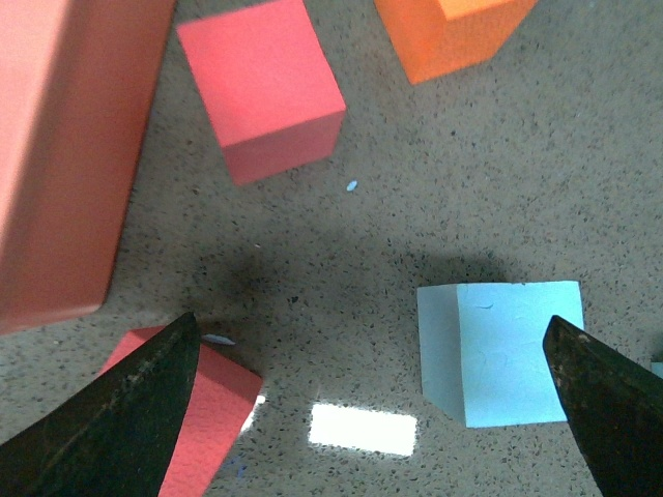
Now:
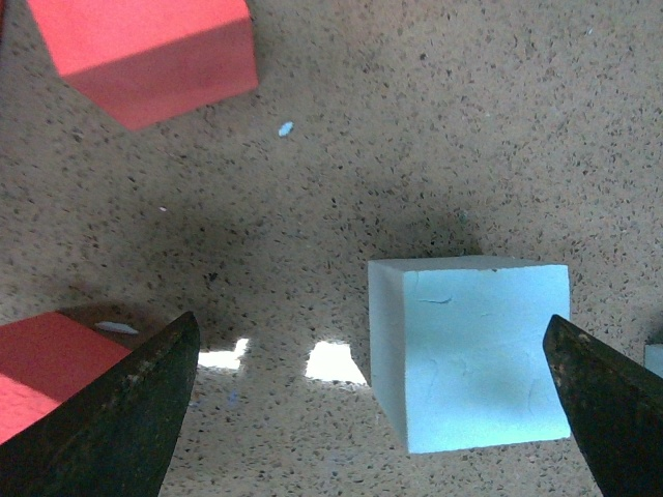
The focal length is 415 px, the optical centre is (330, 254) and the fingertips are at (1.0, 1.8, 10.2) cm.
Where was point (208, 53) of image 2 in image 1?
[311, 132]
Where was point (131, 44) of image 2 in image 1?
[267, 126]
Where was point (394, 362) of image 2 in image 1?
[448, 359]
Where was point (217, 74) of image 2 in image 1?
[309, 145]
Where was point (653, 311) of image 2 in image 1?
[654, 333]
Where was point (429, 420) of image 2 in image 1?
[481, 401]
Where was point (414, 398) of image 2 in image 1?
[469, 382]
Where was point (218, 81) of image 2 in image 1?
[307, 150]
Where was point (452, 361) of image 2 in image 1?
[496, 354]
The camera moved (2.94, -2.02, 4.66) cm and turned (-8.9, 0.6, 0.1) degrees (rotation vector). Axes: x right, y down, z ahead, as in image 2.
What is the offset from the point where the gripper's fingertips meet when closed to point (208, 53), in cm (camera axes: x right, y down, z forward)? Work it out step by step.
In image 1: (311, 132)
Lens distortion: small
With the camera's turn undone = (311, 132) rotated by (8.9, -0.6, -0.1) degrees = (305, 58)
Parallax in x = 305 - 208 = 97 px
Pixels from centre = 305 - 330 = -25 px
Depth = (focal length × move right - pixels from centre × move ahead) / parallax = (415 × 2.94 - (-25) × 4.66) / 97 = (1220.1 - (-116.5)) / 97 = 1336.6 / 97 = 13.8 cm
Right of the camera = (x - centre x) × depth / focal length = (208 - 330) × 13.8 / 415 = -4.1 cm
Down from the camera = (y - centre y) × depth / focal length = (53 - 254) × 13.8 / 415 = -6.7 cm
Offset = (right, down, depth) - fingertips = (-4.1, -6.7, 13.8) - (1.0, 1.8, 10.2) = (-5.1, -8.5, 3.6) cm
Would closing now pinch that exact spot? no
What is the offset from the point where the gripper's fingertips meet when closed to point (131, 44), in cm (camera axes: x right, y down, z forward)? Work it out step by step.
In image 1: (267, 126)
Lens distortion: small
With the camera's turn undone = (267, 126) rotated by (8.9, -0.6, -0.1) degrees = (258, 51)
Parallax in x = 258 - 131 = 127 px
Pixels from centre = 258 - 330 = -72 px
Depth = (focal length × move right - pixels from centre × move ahead) / parallax = (415 × 2.94 - (-72) × 4.66) / 127 = (1220.1 - (-335.52)) / 127 = 1555.62 / 127 = 12.2 cm
Right of the camera = (x - centre x) × depth / focal length = (131 - 330) × 12.2 / 415 = -5.9 cm
Down from the camera = (y - centre y) × depth / focal length = (44 - 254) × 12.2 / 415 = -6.2 cm
Offset = (right, down, depth) - fingertips = (-5.9, -6.2, 12.2) - (1.0, 1.8, 10.2) = (-6.9, -8.0, 2.0) cm
Would closing now pinch that exact spot? no
